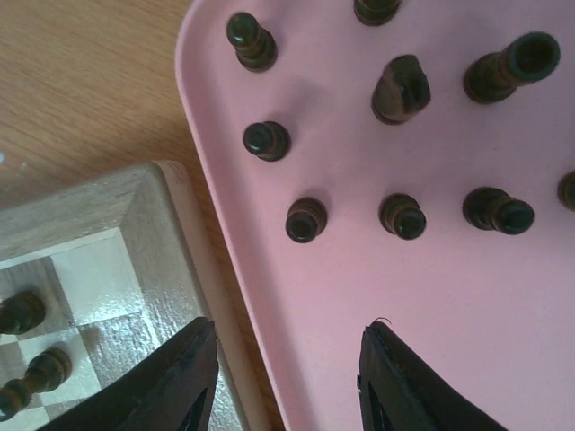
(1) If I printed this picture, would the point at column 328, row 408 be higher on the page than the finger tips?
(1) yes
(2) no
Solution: 2
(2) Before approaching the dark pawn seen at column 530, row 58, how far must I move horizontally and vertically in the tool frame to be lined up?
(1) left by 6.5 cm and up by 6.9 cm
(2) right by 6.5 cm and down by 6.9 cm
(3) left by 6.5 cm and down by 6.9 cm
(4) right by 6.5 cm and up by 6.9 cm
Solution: 4
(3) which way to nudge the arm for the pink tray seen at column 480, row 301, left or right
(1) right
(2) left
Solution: 1
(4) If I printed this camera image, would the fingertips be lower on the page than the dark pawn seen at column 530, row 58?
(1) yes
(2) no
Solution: 1
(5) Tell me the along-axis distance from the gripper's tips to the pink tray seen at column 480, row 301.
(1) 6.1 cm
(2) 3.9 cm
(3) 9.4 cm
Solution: 2
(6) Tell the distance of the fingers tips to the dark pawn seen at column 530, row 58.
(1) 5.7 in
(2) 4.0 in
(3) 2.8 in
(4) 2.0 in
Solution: 2
